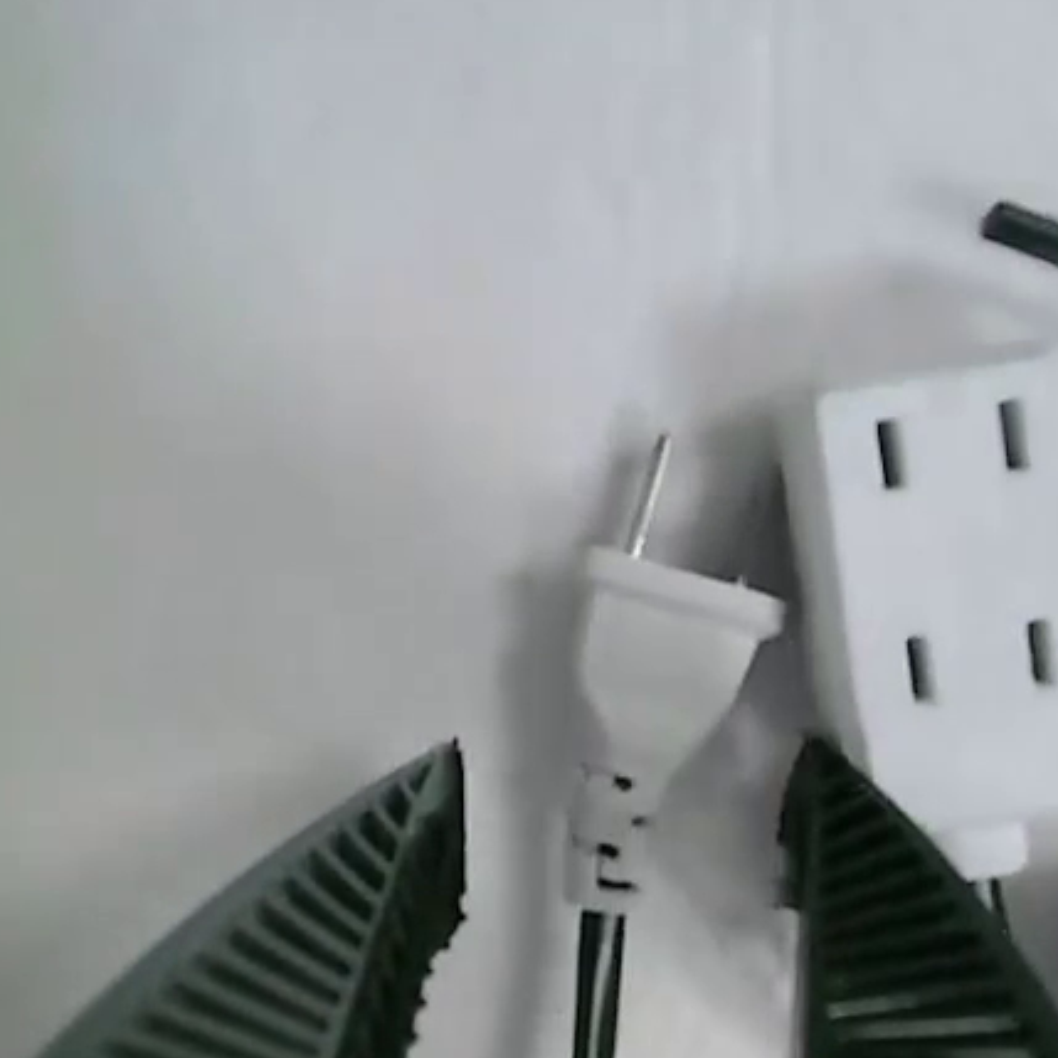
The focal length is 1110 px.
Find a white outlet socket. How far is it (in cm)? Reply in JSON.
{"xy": [935, 487], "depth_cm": 11.9}
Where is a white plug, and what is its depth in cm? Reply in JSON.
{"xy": [672, 637], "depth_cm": 12.9}
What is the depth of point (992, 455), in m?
0.118
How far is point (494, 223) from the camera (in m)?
0.133
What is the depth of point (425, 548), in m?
0.139
